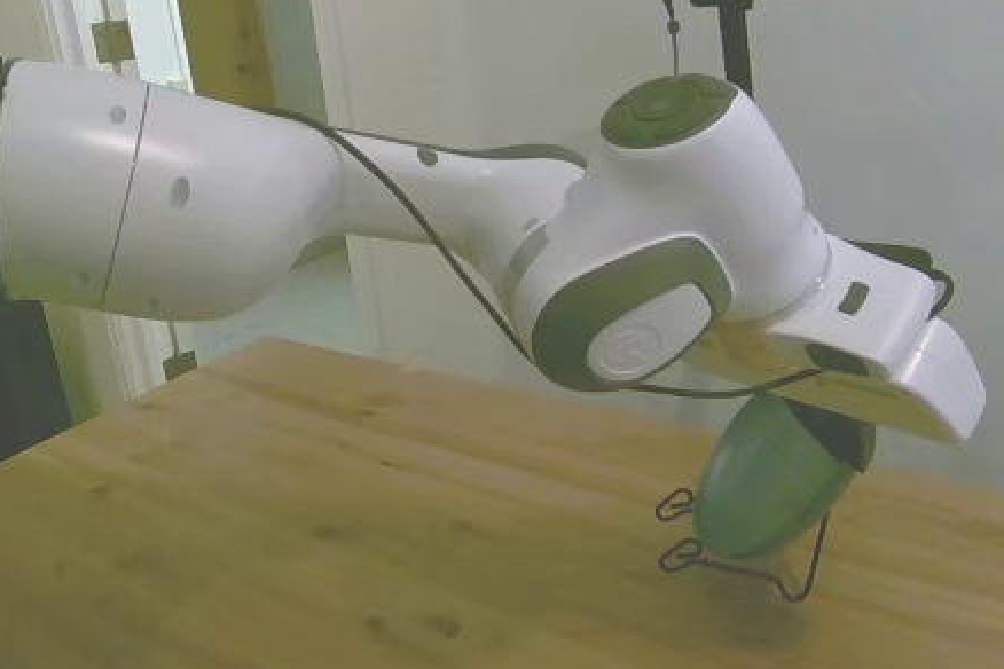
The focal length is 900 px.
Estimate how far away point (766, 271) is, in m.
0.483
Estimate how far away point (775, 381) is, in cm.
58.7
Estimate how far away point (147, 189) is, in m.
0.371
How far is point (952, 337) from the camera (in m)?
0.490
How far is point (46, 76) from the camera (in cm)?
38.1
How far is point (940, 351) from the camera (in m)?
0.486
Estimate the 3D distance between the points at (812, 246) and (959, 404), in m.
0.117
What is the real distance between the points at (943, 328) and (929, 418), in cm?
5.1
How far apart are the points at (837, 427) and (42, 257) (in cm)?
50.7
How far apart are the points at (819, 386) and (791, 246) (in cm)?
12.3
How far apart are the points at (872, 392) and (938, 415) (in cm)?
3.9
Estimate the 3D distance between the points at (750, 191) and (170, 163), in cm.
28.3
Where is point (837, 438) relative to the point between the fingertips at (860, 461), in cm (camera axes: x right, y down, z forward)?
-3.1, -2.3, -3.0
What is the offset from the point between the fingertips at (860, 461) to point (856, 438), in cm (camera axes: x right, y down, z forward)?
-2.4, -2.6, -4.1
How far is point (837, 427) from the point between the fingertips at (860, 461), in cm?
6.6
